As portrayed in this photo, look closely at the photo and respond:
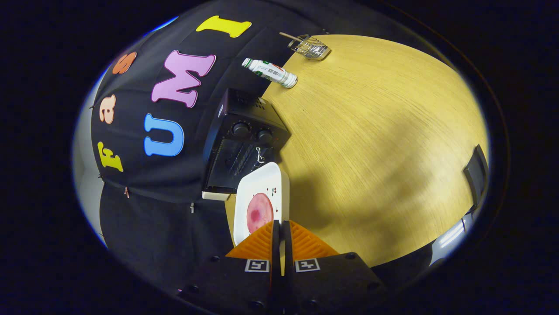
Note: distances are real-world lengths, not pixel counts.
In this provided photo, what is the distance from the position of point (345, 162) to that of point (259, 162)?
0.22 meters

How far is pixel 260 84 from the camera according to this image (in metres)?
0.66

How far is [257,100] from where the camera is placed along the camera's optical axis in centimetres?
42.3

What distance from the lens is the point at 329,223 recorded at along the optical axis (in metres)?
0.26

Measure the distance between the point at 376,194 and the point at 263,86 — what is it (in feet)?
2.51

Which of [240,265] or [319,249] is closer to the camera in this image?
[240,265]

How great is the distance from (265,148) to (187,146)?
68.6 centimetres

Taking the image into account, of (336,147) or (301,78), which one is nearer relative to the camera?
(336,147)

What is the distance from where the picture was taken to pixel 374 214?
0.630ft

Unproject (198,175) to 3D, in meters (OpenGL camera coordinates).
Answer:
(-0.620, -0.105, -0.924)

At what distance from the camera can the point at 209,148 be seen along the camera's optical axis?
13.19 inches

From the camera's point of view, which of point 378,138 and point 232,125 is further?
point 232,125

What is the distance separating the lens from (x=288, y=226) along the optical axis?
0.13 metres

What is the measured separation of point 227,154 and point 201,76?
0.57 metres

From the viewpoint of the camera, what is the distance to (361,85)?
22.6 centimetres

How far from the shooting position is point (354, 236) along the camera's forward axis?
0.21 metres

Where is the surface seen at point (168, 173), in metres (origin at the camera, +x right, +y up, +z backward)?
(-0.837, -0.082, -0.801)

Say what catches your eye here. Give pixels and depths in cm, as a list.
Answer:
- bottle (270, 72): 35.2 cm
